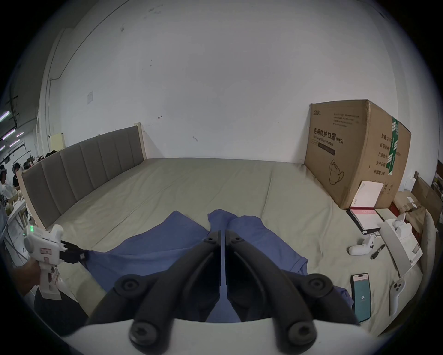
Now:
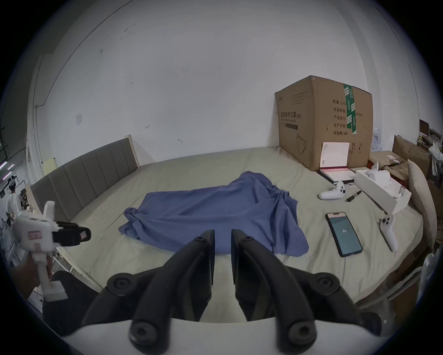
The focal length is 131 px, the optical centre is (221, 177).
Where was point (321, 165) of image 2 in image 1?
[352, 204]
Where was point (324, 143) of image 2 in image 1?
[363, 182]
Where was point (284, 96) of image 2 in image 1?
[323, 111]
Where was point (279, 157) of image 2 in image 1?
[306, 181]
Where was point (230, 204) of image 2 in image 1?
hidden
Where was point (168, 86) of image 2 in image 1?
[190, 74]
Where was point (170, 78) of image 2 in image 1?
[194, 66]
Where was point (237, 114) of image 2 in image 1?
[265, 120]
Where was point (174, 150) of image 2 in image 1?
[186, 148]
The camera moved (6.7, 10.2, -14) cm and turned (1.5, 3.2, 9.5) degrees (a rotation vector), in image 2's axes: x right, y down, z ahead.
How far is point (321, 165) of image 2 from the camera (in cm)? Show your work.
Match in image 1: (352, 204)
Lens distortion: too large to triangulate
Depth by eye ≈ 57.3 cm
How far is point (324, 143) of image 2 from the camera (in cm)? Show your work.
Match in image 1: (363, 182)
Lens distortion: too large to triangulate
Depth by eye ≈ 52.2 cm
